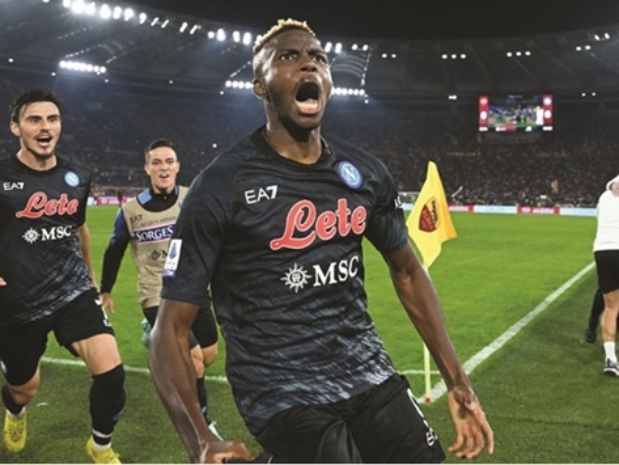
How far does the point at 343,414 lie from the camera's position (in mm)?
2566

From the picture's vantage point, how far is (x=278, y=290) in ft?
8.31

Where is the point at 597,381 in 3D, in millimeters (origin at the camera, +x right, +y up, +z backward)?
(2817, -1460, -7096)

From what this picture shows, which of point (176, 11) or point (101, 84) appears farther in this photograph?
point (101, 84)

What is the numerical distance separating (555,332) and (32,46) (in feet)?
140

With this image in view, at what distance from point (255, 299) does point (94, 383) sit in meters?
2.48

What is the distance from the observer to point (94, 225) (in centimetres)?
2644

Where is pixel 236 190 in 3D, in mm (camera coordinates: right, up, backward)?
(-250, 143, -2480)

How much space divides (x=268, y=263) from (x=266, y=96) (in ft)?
2.02

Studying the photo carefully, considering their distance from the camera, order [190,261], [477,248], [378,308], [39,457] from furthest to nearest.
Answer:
[477,248]
[378,308]
[39,457]
[190,261]

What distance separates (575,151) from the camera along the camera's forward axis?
2315 inches

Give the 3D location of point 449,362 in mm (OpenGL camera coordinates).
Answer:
(555, -513, -2875)

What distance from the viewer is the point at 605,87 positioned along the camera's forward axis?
54.7m

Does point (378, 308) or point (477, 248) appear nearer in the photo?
point (378, 308)

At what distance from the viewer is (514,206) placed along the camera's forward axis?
165 ft

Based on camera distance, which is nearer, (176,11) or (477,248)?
(477,248)

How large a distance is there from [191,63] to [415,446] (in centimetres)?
5218

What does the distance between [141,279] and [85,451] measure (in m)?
1.38

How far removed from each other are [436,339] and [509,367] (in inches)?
198

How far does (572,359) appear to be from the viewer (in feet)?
26.4

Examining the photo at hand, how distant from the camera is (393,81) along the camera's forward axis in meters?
58.7

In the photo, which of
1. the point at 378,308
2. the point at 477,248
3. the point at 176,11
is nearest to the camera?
the point at 378,308

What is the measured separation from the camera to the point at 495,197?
181 feet
